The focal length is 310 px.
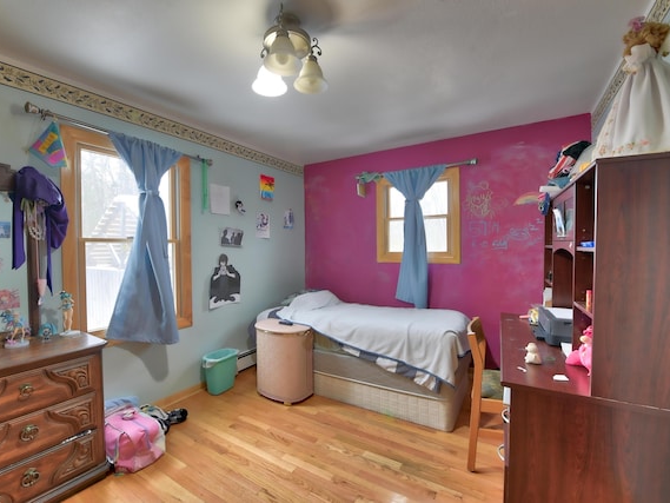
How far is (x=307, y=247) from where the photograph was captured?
4.09m

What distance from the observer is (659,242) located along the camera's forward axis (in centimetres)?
99

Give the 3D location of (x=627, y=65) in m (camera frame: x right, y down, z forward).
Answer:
(1.08, -0.69, 1.17)

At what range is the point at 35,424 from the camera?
150 cm

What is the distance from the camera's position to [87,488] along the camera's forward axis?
5.47 ft

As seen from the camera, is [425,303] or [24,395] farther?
[425,303]

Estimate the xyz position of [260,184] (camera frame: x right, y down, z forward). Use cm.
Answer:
(-81, -74, 339)

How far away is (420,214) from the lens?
3.19 m

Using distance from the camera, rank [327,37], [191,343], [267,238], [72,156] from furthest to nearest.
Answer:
1. [267,238]
2. [191,343]
3. [72,156]
4. [327,37]

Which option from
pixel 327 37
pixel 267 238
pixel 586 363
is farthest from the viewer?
pixel 267 238

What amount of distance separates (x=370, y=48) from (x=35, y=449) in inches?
104

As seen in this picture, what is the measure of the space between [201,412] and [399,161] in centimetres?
301

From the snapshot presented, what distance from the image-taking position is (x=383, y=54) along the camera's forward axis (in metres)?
1.72

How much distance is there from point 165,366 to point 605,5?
3.47m

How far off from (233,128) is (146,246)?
1.28 metres

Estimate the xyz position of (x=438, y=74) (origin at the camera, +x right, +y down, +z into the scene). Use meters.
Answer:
(0.64, -1.10, 1.94)

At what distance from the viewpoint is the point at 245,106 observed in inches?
92.1

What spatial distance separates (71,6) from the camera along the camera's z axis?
4.39 ft

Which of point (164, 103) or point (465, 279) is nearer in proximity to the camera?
point (164, 103)

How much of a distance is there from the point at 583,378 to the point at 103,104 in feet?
10.1

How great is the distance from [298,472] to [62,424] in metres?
1.28

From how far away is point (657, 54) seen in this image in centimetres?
117

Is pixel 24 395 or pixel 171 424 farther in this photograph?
pixel 171 424
